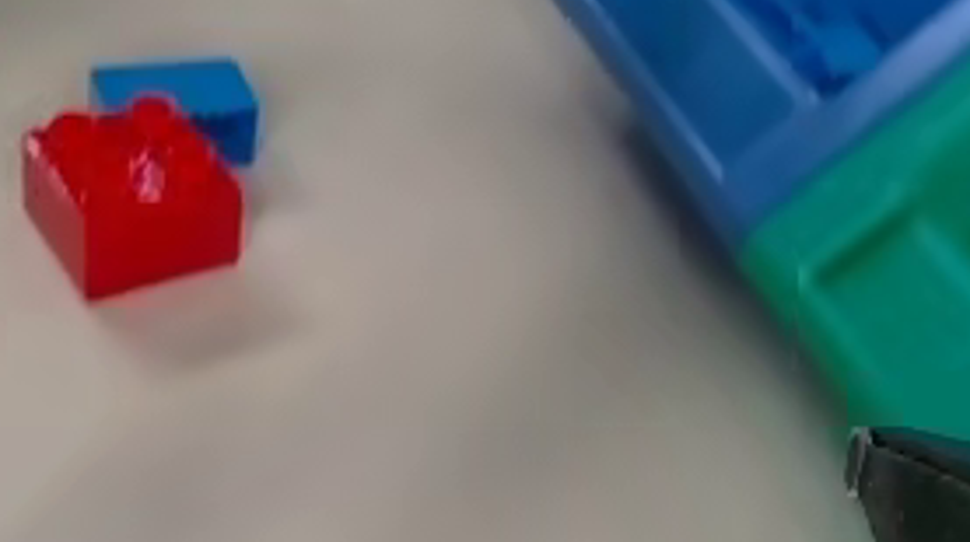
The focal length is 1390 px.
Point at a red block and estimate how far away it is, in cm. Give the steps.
Position in the image: (127, 194)
Opposite edges: (111, 115), (155, 281)
Apparent span = √((155 - 111)² + (281 - 115)²) = 172 px
True span ≈ 3.2 cm
Depth = focal length × true span / apparent span = 1390 × 3.2 / 172 = 25.9 cm
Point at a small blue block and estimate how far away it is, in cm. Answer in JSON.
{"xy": [215, 92], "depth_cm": 28.6}
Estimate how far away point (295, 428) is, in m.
0.243
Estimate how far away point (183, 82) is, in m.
0.286
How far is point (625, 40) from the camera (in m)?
0.282
